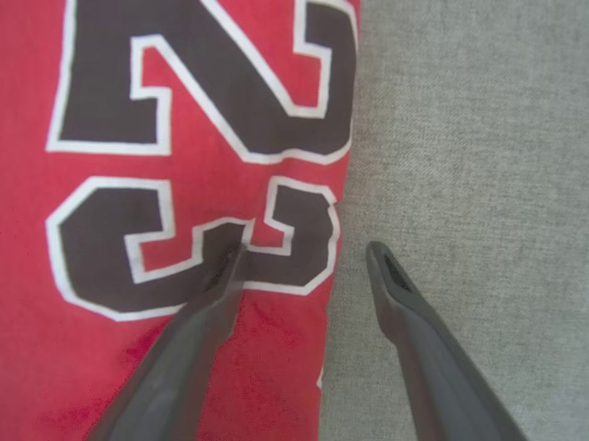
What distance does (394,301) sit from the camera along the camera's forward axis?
3.19 inches

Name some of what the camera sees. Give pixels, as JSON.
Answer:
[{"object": "garment", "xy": [126, 122]}]

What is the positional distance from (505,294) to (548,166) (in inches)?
1.86

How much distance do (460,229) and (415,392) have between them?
60mm

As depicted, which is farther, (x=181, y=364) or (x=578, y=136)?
(x=578, y=136)

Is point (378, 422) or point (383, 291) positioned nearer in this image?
point (383, 291)

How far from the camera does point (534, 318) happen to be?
102mm

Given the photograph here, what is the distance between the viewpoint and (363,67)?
4.09 inches

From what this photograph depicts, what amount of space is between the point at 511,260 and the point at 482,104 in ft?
0.183

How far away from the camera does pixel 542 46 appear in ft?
0.323

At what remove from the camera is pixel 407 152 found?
10.4cm

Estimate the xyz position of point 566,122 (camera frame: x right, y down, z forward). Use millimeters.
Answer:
(94, -34, 98)

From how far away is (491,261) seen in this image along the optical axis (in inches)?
4.04

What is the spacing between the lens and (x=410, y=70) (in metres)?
0.102

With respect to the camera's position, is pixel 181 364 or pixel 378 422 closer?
pixel 181 364

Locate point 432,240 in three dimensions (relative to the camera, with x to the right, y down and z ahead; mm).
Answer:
(49, 7, 104)

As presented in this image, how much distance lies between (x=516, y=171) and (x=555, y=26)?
0.167ft

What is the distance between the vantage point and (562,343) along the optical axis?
3.99 inches
